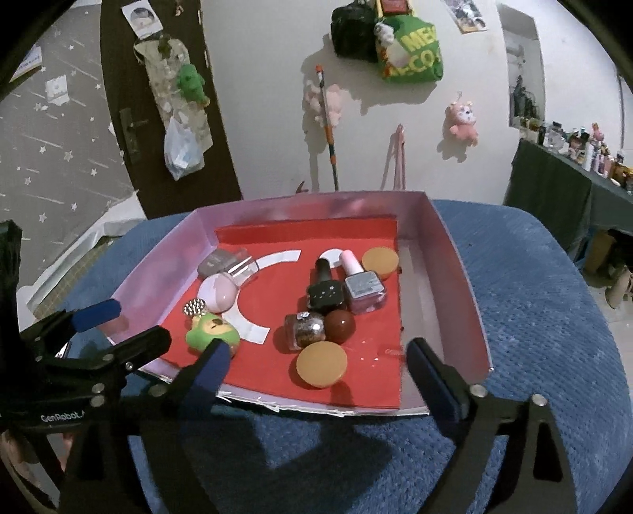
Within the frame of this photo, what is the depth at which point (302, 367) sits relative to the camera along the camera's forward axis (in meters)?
0.17

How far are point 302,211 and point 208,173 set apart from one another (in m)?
1.20

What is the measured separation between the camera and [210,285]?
244mm

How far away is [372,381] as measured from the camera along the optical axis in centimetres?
16.5

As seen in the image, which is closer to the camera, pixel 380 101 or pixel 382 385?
pixel 382 385

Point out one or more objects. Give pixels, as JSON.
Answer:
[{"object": "dark door", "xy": [141, 89]}]

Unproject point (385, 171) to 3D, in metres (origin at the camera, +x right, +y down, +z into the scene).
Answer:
(0.401, -0.610, 1.293)

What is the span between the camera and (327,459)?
128 millimetres

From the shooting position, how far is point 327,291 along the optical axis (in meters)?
0.22

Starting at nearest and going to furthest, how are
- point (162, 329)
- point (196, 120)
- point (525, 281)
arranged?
1. point (162, 329)
2. point (525, 281)
3. point (196, 120)

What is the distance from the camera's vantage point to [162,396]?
0.201 feet

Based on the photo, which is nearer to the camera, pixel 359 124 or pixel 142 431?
pixel 142 431

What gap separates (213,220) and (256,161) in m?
1.30

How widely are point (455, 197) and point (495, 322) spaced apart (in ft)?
4.60

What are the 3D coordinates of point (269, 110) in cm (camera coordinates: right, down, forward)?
(-28.1, -96.2, 116.8)

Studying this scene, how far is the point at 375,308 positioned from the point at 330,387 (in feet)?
0.28

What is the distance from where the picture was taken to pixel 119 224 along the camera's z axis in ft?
2.10

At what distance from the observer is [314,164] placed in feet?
4.47
